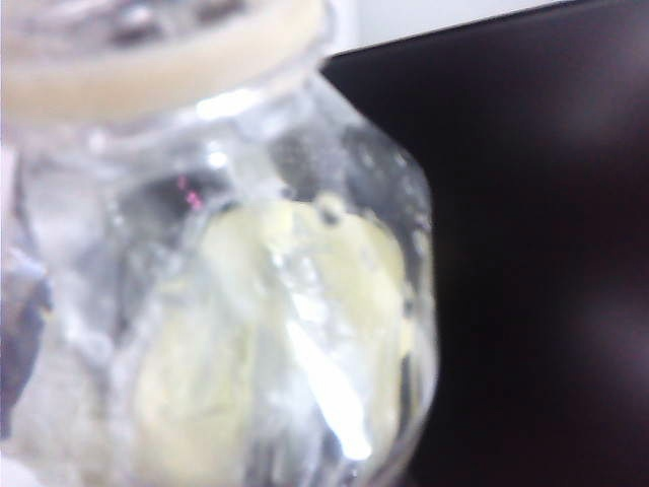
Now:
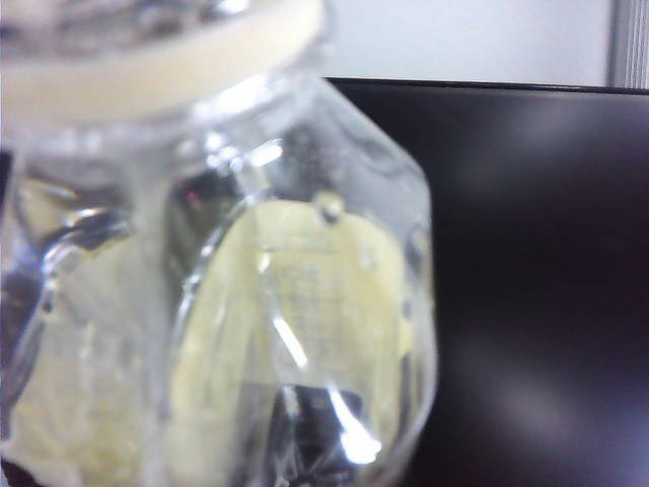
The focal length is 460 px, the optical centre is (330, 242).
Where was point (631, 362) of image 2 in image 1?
out of view
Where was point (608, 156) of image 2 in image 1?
out of view
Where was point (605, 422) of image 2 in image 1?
out of view
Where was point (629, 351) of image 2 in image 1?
out of view
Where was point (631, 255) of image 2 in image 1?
out of view
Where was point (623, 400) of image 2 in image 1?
out of view
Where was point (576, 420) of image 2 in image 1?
out of view
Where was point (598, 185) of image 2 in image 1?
out of view
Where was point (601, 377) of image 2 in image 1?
out of view
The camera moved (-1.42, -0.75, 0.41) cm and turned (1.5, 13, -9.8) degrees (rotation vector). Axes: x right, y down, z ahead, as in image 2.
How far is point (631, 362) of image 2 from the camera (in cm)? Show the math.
Match in image 1: out of view, so can't triangulate
Estimated depth ≈ 21.0 cm
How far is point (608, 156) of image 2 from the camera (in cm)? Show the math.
Match in image 1: out of view, so can't triangulate
Estimated depth ≈ 21.6 cm
